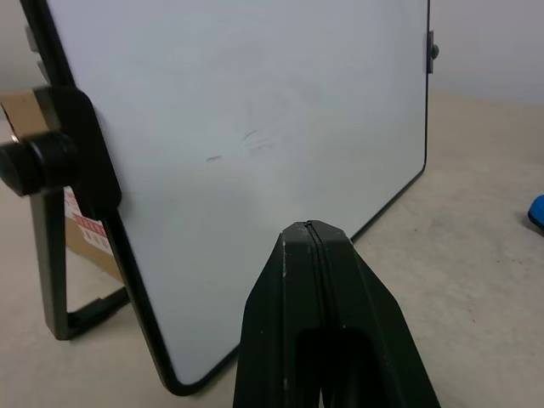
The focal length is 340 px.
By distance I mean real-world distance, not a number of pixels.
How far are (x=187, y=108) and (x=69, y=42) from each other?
0.039 m

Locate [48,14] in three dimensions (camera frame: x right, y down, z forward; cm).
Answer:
(-6.2, -5.4, 9.2)

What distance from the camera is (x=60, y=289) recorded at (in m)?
0.141

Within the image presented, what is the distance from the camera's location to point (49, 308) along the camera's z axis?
151 millimetres

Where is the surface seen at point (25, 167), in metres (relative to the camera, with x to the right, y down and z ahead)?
(-0.067, -0.010, 0.090)

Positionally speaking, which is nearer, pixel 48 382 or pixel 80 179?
pixel 80 179

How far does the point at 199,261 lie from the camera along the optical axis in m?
0.131

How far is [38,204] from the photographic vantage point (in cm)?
11.4

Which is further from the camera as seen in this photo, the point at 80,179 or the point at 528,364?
the point at 528,364

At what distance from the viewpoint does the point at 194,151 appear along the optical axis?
4.86 inches

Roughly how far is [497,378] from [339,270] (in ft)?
0.410

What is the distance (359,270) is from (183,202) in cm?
7.5

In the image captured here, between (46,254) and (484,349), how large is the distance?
0.192m

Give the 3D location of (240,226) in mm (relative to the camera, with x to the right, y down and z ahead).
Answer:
(-13, 9, 143)

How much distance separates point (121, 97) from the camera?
0.105m

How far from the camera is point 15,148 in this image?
0.291ft

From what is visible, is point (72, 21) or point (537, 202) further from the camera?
point (537, 202)

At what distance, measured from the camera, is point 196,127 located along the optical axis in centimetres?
12.3

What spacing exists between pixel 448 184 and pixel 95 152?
0.906ft

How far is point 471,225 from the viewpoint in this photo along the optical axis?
0.766ft

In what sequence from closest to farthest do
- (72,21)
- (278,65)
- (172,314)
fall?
(72,21)
(172,314)
(278,65)

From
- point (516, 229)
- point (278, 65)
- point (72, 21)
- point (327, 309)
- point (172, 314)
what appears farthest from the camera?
point (516, 229)

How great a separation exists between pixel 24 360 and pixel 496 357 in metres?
0.226
